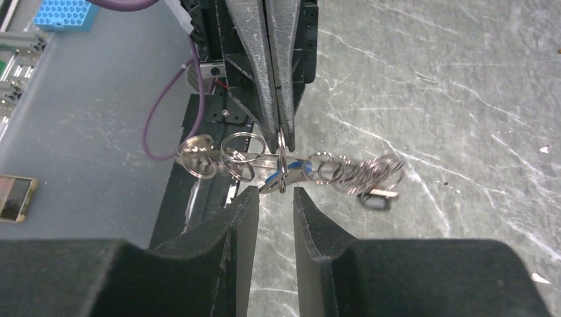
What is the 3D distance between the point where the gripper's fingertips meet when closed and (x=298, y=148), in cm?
31.6

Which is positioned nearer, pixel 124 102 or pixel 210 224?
pixel 210 224

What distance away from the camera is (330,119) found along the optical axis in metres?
0.469

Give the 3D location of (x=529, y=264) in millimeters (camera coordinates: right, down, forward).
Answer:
(316, 139, 368)

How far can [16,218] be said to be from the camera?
1.619 feet

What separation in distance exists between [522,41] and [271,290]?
55.4 centimetres

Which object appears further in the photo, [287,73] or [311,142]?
[311,142]

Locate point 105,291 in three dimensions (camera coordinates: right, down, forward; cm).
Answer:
(-1.9, 1.4, 3.0)

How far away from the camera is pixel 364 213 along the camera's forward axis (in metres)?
0.418

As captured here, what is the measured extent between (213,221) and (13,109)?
2.382 feet

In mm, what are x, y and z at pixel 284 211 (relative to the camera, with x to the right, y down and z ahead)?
(-1, 82, 436)

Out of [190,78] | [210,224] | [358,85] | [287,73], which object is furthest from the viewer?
[190,78]

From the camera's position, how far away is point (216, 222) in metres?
0.094

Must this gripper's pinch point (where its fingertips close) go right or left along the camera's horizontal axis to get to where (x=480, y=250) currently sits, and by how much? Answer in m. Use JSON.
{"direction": "right", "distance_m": 0.028}

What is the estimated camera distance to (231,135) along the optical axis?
0.480m

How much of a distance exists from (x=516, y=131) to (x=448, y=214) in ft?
0.539

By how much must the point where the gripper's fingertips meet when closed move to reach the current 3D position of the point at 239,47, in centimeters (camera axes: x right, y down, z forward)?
(-2.2, -8.5, 2.2)

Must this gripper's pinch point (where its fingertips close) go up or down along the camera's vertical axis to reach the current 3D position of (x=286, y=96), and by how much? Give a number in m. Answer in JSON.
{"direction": "up", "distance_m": 0.047}

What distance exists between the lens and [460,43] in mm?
474

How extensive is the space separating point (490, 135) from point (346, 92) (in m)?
0.225

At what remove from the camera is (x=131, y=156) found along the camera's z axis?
19.73 inches

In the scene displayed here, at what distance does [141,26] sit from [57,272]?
684mm

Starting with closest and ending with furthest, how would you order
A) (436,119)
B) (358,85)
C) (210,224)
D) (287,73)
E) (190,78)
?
(210,224), (287,73), (436,119), (358,85), (190,78)

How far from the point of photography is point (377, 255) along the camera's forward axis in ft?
0.106

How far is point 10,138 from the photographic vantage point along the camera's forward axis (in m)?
0.558

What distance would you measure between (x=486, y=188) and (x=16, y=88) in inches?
34.62

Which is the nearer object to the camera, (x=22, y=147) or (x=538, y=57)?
(x=538, y=57)
